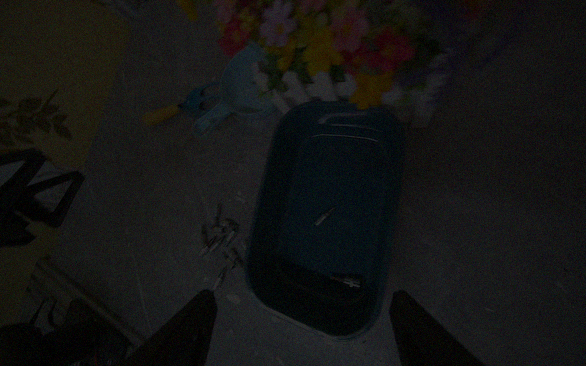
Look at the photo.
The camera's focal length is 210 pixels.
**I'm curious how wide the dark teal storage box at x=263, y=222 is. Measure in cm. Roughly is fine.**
17 centimetres

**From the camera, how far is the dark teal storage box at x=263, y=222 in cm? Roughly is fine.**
29 centimetres

